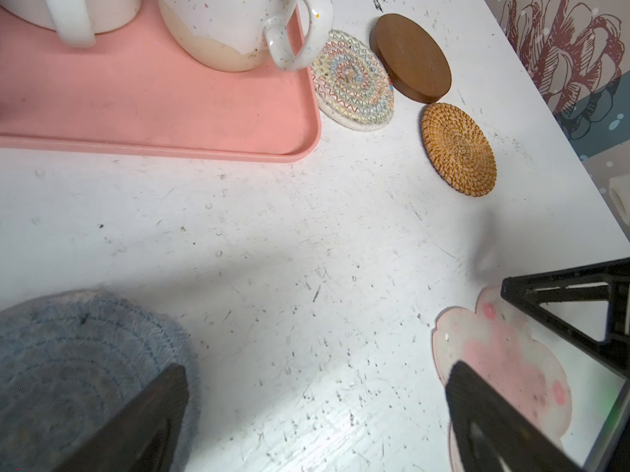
Work out how much the end effector should move sideways and vertically to point at the grey-blue crochet coaster at pixel <36, 382>. (Unit: centimeters) Answer in JSON. Use signs: + is left and up.

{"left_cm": 11.5, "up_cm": -2.7}

how far is the grey-blue crochet coaster at pixel <36, 382> in front of gripper along the direction its pointing
(Unit: centimeters) Answer in JSON.

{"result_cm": 1.8}

